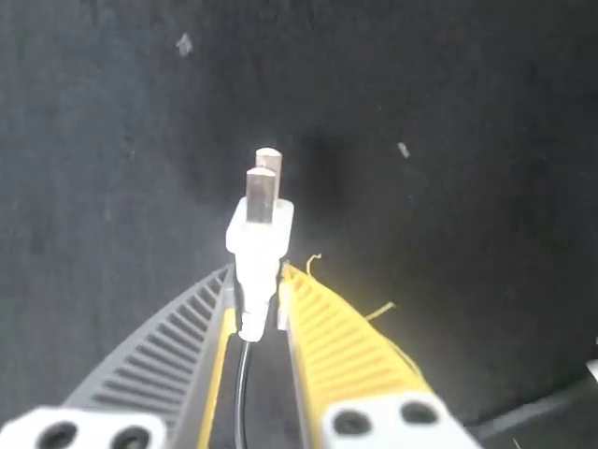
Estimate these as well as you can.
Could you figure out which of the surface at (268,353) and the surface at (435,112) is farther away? The surface at (268,353)
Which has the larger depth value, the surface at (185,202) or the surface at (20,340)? The surface at (20,340)
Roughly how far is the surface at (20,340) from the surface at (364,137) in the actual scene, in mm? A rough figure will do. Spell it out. One hundred thirty-nine millimetres
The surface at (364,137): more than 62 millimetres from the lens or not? Yes
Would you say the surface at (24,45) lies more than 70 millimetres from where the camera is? Yes
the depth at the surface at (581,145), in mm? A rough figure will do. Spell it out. One hundred twenty-five millimetres
